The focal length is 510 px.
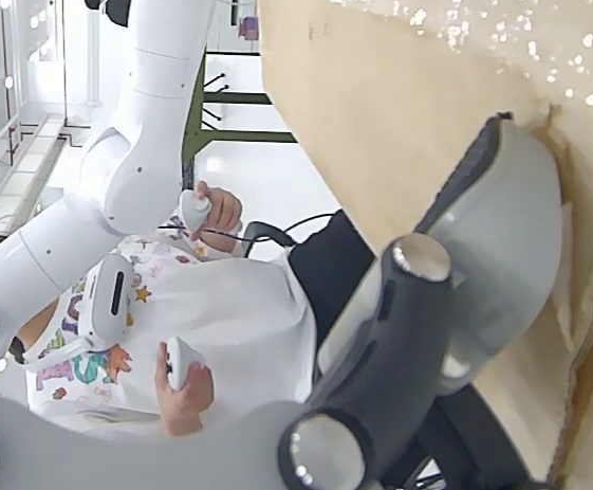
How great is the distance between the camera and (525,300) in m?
0.091

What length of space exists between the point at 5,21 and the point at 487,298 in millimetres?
7422

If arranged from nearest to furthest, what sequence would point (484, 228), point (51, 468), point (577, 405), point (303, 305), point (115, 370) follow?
point (51, 468) < point (484, 228) < point (577, 405) < point (115, 370) < point (303, 305)

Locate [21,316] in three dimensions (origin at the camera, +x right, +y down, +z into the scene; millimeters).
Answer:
(-313, 92, 558)

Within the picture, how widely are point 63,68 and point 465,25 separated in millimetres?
6985

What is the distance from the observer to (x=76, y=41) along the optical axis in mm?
5808

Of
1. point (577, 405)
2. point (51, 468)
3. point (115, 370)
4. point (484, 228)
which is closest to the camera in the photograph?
point (51, 468)

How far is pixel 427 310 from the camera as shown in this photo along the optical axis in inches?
3.11

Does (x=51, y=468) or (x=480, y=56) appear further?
(x=480, y=56)

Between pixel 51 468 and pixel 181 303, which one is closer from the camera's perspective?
pixel 51 468

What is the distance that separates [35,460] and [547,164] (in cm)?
8.6

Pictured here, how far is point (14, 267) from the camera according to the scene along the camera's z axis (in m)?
0.537

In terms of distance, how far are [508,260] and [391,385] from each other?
0.030m

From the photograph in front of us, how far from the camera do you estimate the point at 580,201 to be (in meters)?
0.099

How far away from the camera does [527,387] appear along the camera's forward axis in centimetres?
12.6

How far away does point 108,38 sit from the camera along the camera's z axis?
5.793 m

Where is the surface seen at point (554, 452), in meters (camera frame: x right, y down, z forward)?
(0.049, 0.040, 0.125)

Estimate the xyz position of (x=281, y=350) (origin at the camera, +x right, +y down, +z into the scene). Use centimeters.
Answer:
(-3.4, 17.0, 90.5)

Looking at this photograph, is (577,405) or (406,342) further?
(577,405)

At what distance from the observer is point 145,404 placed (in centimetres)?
81.3

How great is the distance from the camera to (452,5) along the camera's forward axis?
12.4 cm

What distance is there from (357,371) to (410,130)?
0.101 m

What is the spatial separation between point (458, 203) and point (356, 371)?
32mm
